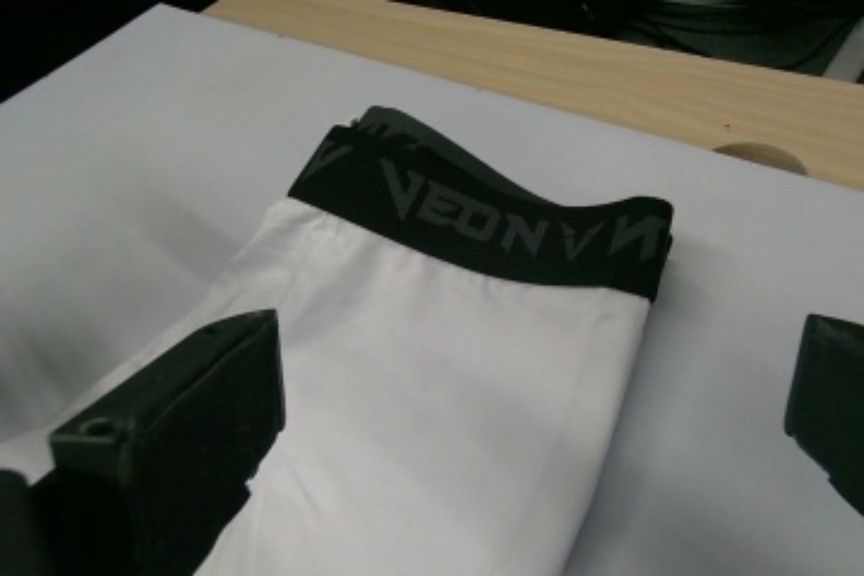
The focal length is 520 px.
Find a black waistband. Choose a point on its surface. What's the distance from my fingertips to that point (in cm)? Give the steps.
Where the fingertips would meet: at (523, 318), depth: about 11.2 cm
Black waistband: at (399, 186), depth: about 20.0 cm
Ahead = object depth - fingertip depth = 20.0 - 11.2 = 8.8 cm
Right of the fingertips: about -4.0 cm
Down from the fingertips: about -4.6 cm
Total distance = sqrt(ahead^2 + right^2 + down^2) = sqrt(8.8^2 + (-4.0)^2 + (-4.6)^2) = 10.7 cm
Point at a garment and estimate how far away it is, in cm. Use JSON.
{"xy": [459, 294], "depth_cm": 19.2}
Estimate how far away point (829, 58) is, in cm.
124.1
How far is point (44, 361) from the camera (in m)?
0.241
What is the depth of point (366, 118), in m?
0.221
